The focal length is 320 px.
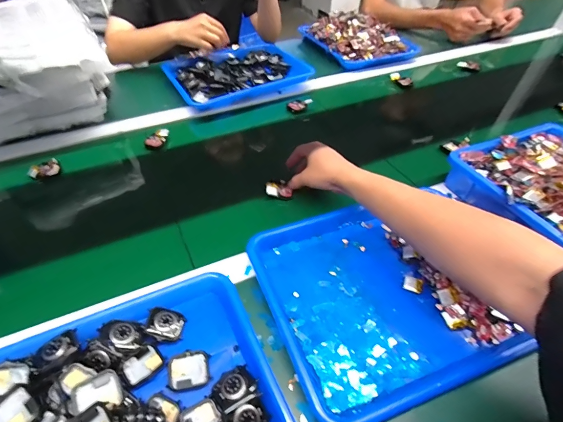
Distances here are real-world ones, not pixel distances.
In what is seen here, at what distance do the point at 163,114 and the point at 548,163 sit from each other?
2.274 feet

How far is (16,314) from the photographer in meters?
0.723

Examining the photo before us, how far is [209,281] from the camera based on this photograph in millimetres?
402

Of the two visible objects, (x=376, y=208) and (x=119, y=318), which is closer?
(x=119, y=318)

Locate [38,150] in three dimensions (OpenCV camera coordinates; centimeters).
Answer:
(-50.5, -12.6, 61.7)

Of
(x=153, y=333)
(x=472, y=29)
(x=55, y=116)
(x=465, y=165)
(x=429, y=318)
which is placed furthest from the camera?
(x=472, y=29)

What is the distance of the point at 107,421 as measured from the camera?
0.904 feet

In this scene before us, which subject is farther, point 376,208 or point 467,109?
point 467,109

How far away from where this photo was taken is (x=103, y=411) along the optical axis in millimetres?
283

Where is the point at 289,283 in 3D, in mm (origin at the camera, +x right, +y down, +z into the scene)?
(9, 96, 427)

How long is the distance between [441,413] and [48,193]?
30.66 inches

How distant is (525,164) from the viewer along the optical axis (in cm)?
51.7

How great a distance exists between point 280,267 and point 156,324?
174mm

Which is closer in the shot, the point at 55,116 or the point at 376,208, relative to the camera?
the point at 376,208

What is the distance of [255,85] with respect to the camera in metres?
0.748

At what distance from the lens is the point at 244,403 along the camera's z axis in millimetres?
316

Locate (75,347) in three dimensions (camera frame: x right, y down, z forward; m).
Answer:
(-0.219, 0.144, 0.319)

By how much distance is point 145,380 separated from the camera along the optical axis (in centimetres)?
33.2

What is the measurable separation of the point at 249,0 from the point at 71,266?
94.5 centimetres

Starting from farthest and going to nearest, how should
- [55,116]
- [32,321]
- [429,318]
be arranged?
[32,321] > [55,116] > [429,318]

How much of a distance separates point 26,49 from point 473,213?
0.706 metres

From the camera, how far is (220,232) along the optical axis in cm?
56.6

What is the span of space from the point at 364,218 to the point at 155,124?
0.486m
